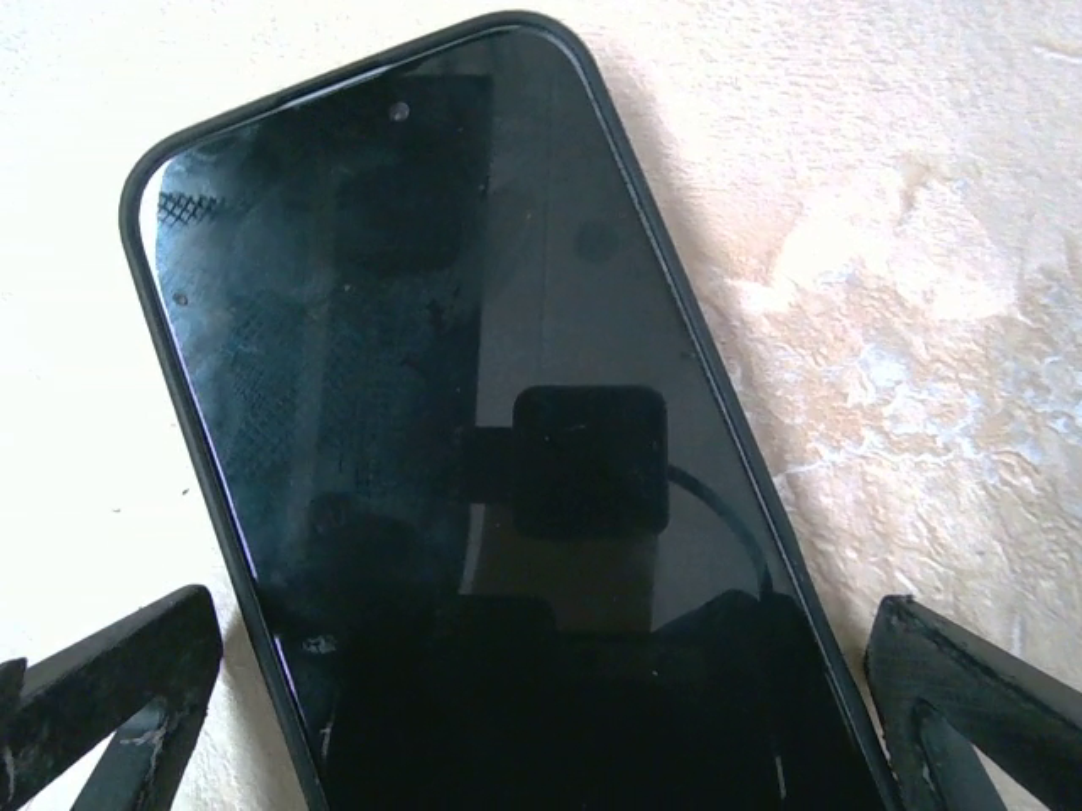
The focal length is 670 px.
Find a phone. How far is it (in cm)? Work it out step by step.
Position in the image: (524, 583)
Opposite edges: (236, 584), (733, 393)
Span in pixels = √((733 - 236)² + (584 - 393)²) = 532 px
True span ≈ 7.6 cm
Depth = focal length × true span / span in pixels = 670 × 7.6 / 532 = 9.6 cm
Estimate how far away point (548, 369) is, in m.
0.097
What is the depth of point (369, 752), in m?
0.092
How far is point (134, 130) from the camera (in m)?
0.110
